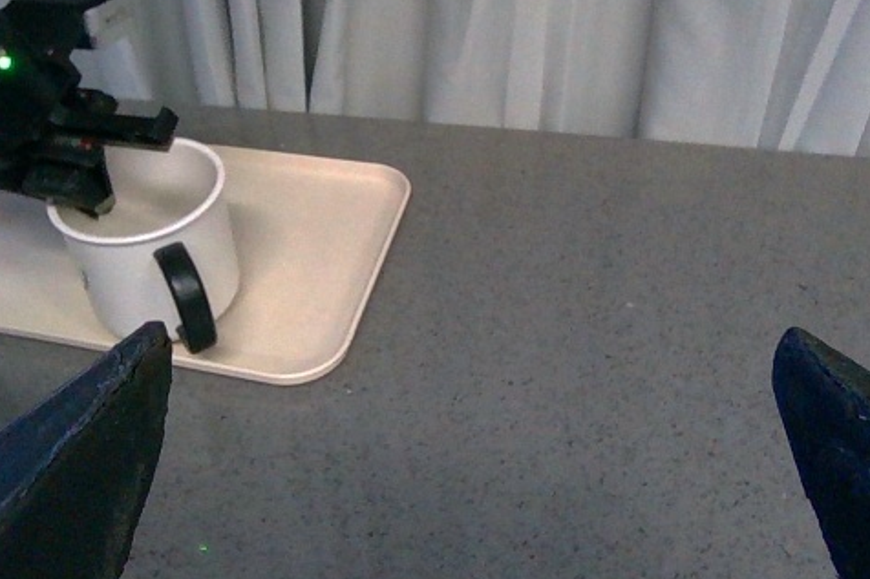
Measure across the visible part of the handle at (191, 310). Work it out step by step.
Physical size ≈ 6.2 cm
Edges: (170, 243), (203, 348)
Size in the image = √((203 - 170)² + (348 - 243)²) = 110 px
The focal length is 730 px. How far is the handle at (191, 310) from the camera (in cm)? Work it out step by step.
Depth = focal length · physical size / size in the image = 730 · 6.2 / 110 = 41.1 cm
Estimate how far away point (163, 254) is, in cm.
37.7
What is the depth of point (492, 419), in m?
0.383
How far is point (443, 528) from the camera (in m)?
0.330
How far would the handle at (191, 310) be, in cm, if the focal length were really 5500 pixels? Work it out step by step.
Depth = focal length · physical size / size in the image = 5500 · 6.2 / 110 = 310.0 cm
